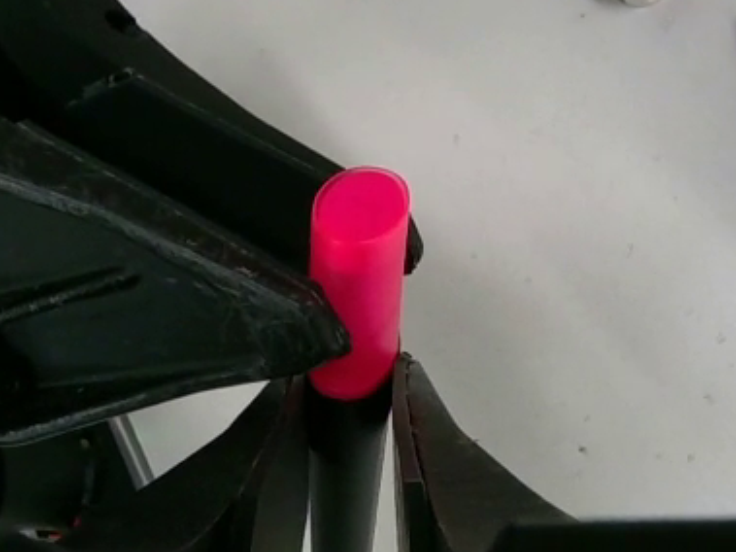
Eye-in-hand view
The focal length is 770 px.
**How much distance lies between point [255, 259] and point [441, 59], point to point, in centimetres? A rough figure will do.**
23 centimetres.

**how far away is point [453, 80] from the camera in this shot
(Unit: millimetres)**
326 millimetres.

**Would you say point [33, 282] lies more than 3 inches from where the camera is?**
Yes.

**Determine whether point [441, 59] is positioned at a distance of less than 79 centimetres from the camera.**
Yes.

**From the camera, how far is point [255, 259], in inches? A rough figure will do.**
5 inches.

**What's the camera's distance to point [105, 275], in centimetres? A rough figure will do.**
13 centimetres.

